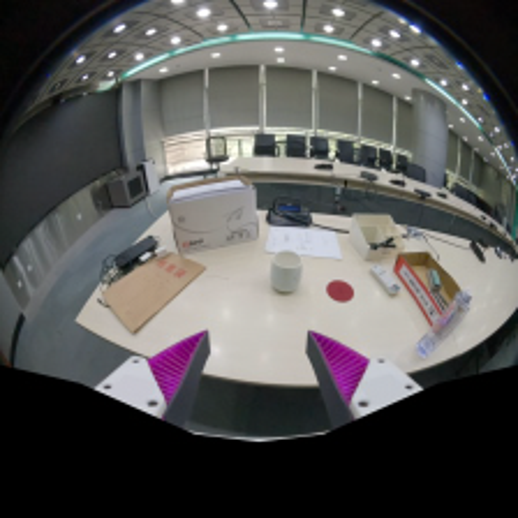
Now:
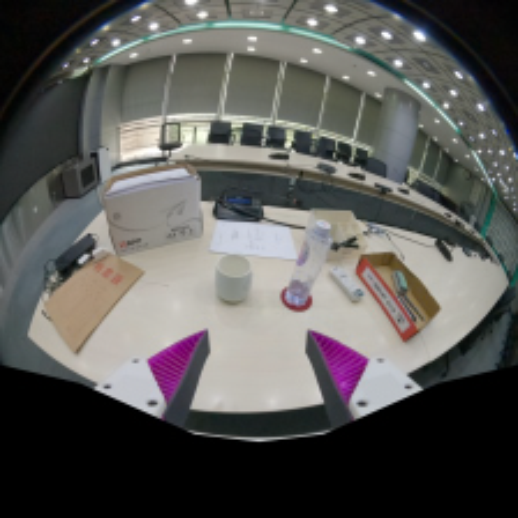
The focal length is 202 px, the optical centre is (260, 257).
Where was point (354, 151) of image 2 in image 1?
[395, 158]
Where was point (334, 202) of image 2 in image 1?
[379, 209]
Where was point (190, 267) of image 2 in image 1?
[248, 264]
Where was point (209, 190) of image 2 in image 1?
[262, 200]
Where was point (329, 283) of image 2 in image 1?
[370, 279]
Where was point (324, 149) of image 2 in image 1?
[366, 157]
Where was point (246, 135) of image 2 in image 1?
[290, 146]
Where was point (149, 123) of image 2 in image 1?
[193, 137]
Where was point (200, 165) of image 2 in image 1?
[250, 176]
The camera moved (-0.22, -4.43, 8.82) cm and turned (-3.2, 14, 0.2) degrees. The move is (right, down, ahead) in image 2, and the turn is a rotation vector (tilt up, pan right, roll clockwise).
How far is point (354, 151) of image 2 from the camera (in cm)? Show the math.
Same point in image 1: (395, 158)
Lens distortion: too large to triangulate
Depth ≈ 528.1 cm
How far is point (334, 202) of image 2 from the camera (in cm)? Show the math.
Same point in image 1: (379, 209)
Lens distortion: too large to triangulate
Depth ≈ 265.7 cm
